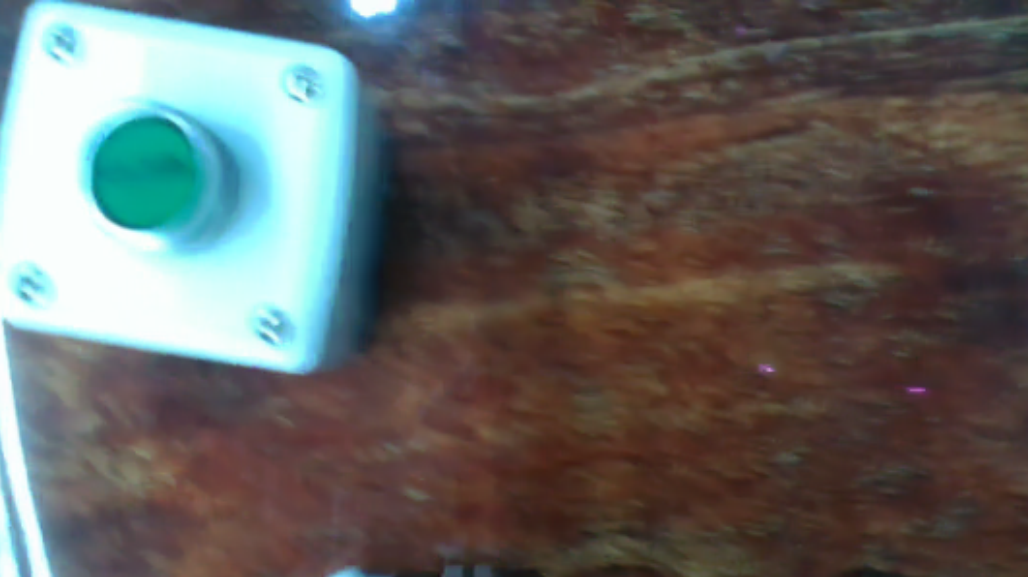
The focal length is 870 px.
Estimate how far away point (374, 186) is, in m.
0.238
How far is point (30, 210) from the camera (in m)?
0.190
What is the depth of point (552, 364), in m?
0.263
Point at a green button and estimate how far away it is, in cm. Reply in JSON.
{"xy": [148, 163], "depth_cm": 17.8}
